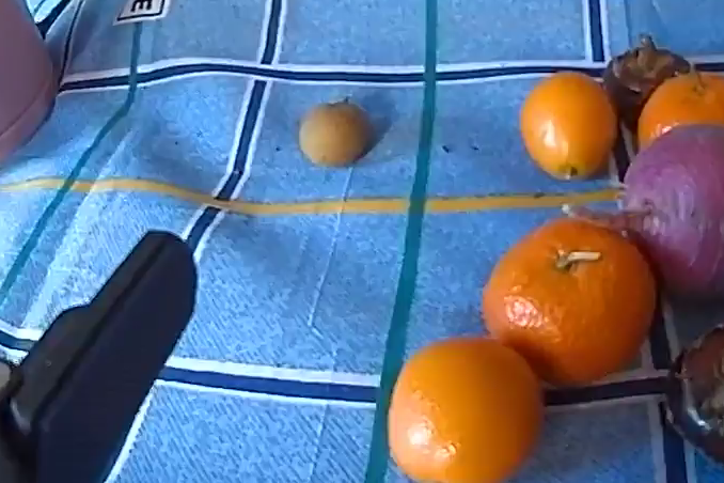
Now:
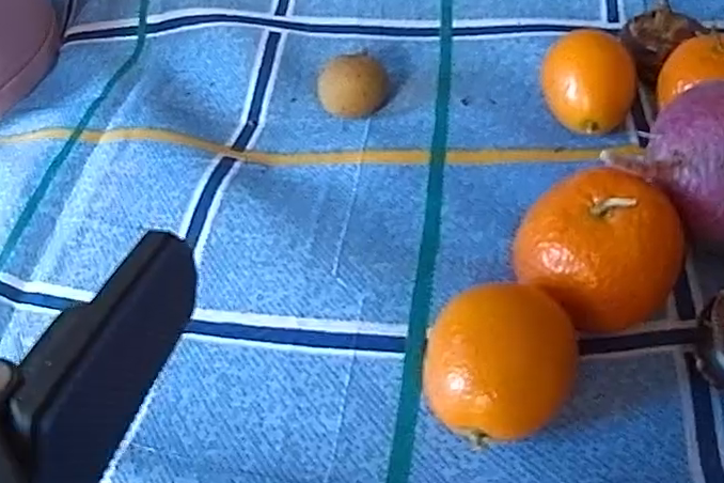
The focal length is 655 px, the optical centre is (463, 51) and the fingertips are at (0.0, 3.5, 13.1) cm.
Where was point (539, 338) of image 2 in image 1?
[501, 393]
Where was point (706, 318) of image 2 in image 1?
[676, 371]
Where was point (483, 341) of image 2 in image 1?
[443, 396]
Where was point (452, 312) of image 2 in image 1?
[414, 368]
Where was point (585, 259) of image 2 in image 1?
[549, 313]
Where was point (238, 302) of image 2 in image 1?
[217, 352]
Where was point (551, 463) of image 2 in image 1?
out of view
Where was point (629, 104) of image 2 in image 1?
[610, 146]
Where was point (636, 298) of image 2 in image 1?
[603, 352]
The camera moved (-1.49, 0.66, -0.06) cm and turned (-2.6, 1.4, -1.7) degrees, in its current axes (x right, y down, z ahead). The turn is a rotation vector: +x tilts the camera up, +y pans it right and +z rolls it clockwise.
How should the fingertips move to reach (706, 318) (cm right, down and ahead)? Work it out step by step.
Match in image 1: (676, 371)
Lens distortion: large, but it has little effect on this depth
Corrected for the turn = (676, 371) rotated by (2.6, -1.4, 1.7) degrees = (645, 339)
Shift in x = 645 - 706 = -61 px
Pixels from centre = 645 - 463 = 182 px
Depth = (focal length · move right - pixels from centre · move ahead) / shift = (655 · (-1.49) - 182 · (-0.06)) / (-61) = (-975.95 - (-10.92)) / (-61) = -965.03 / (-61) = 15.8 cm
Right of the camera ≈ 6.6 cm
Down from the camera ≈ 7.2 cm
Offset = (right, down, depth) - fingertips = (6.6, 7.2, 15.8) - (0.0, 3.5, 13.1) = (6.6, 3.7, 2.7) cm
Between the fingers? no
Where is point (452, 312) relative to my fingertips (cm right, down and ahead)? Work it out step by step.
Match in image 1: (414, 368)
Lens distortion: large, but it has little effect on this depth
Corrected for the turn = (414, 368) rotated by (2.6, -1.4, 1.7) degrees = (390, 331)
Shift in x = 390 - 452 = -62 px
Pixels from centre = 390 - 463 = -73 px
Depth = (focal length · move right - pixels from centre · move ahead) / shift = (655 · (-1.49) - (-73) · (-0.06)) / (-62) = (-975.95 - 4.38) / (-62) = -980.33 / (-62) = 15.8 cm
Right of the camera ≈ -0.3 cm
Down from the camera ≈ 6.7 cm
Offset = (right, down, depth) - fingertips = (-0.3, 6.7, 15.8) - (0.0, 3.5, 13.1) = (-0.3, 3.2, 2.7) cm
Between the fingers? no
